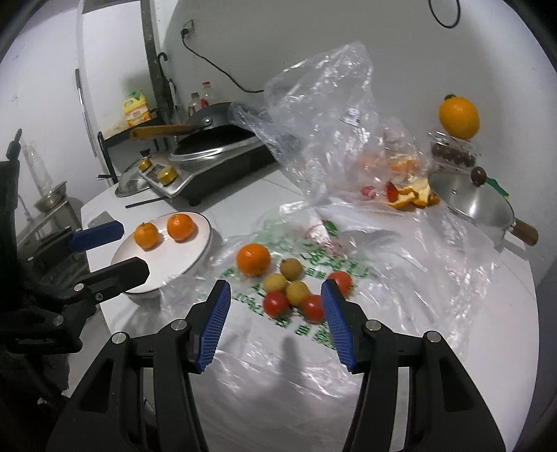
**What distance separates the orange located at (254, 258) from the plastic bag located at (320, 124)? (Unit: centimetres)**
23.4 centimetres.

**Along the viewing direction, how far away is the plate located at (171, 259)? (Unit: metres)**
0.288 metres.

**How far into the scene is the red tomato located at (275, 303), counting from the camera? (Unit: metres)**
0.197 metres.

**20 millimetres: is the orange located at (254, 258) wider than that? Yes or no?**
Yes.

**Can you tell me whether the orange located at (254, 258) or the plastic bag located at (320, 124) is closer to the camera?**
The orange.

